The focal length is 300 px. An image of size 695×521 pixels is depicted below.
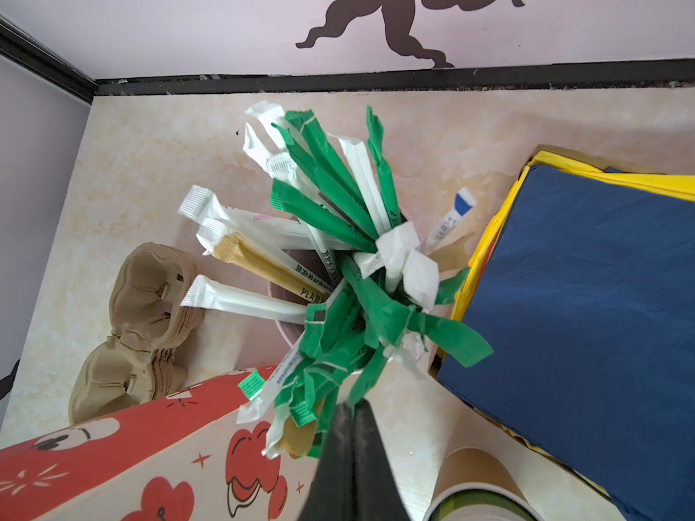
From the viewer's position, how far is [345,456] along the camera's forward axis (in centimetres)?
7.3

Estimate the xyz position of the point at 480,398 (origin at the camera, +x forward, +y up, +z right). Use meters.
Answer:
(0.234, -0.099, 0.103)

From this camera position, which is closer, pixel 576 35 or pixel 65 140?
pixel 576 35

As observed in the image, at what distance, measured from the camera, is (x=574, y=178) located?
0.810 ft

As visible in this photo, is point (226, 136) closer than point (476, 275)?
No

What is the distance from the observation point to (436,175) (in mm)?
325

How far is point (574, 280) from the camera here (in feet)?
0.781

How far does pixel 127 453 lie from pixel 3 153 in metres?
0.605

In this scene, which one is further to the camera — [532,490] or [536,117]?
[536,117]

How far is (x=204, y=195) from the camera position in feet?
0.461

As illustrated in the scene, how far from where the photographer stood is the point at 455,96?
32.7 centimetres

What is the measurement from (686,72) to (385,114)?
29.4cm

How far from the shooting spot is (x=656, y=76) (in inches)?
11.11

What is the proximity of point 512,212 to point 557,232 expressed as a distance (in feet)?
0.123

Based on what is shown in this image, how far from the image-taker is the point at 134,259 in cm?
36.4

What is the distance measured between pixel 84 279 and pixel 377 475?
582 mm

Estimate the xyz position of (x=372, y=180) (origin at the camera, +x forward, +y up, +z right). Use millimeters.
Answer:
(158, 40, 13)

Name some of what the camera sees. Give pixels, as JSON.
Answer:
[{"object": "green sachet", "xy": [369, 376]}]
